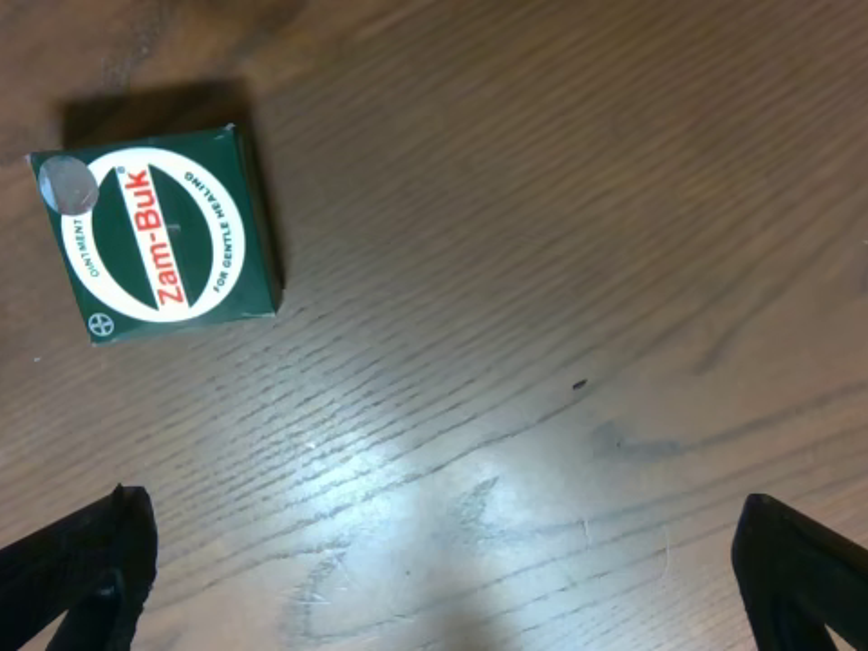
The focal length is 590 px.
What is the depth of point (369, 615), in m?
0.28
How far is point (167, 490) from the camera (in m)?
0.24
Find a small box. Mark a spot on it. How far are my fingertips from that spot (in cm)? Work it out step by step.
Where the fingertips would meet: pixel (441, 538), depth: about 9.5 cm
Small box: pixel (165, 241), depth: about 18.4 cm
Ahead = object depth - fingertip depth = 18.4 - 9.5 = 8.9 cm
Right of the fingertips: about -8.7 cm
Down from the fingertips: about -6.1 cm
Straight-line distance = sqrt(ahead^2 + right^2 + down^2) = sqrt(8.9^2 + (-8.7)^2 + (-6.1)^2) = 13.9 cm
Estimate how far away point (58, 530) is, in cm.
7.5
